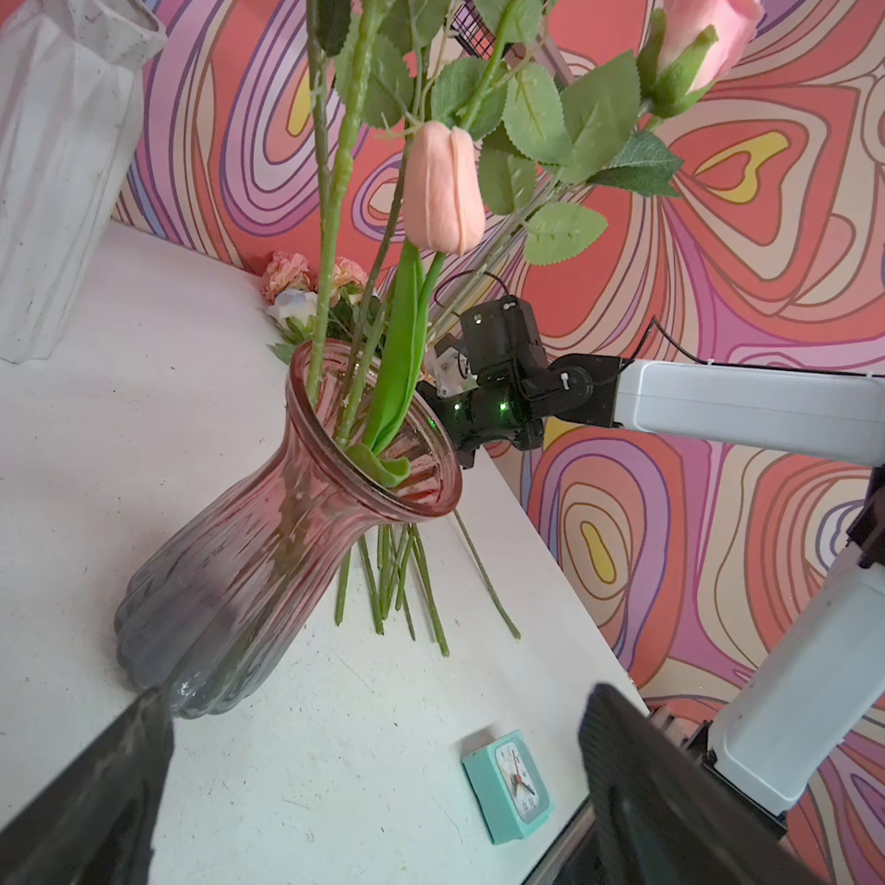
If the aim is to nudge the teal clock so it ends up further from the white vase, should the gripper contact the teal clock on its left or right side from the camera's perspective?
left
After a horizontal flip of the picture, would the teal clock sit further to the right or left than the white vase?
left
Suppose the white vase and the teal clock were aligned directly in front of the lens, one behind the other. Which would be hidden, the teal clock or the white vase?
the teal clock
